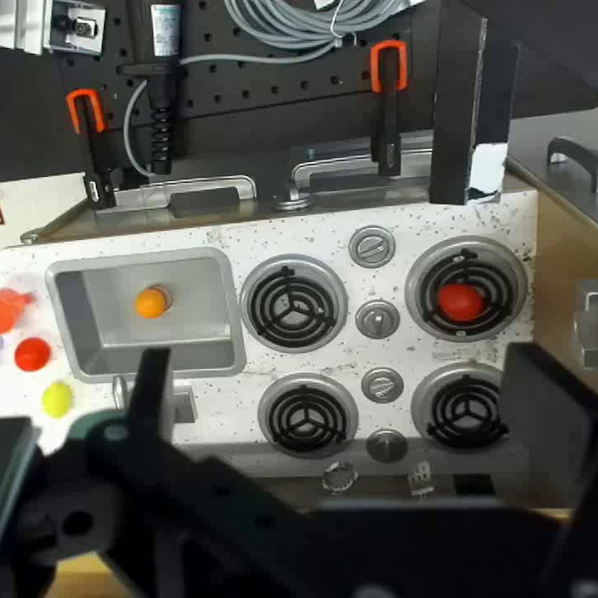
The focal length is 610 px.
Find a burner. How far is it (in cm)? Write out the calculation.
Pixel: (467, 264)
Edges: (466, 237), (466, 340)
Apparent size = 340 - 237 = 103 px
Real size: about 12.6 cm
Depth = focal length * real size / apparent size = 610 * 12.6 / 103 = 74.6 cm
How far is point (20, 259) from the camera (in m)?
0.851
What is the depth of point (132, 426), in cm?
11.4
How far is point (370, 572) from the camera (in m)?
0.071
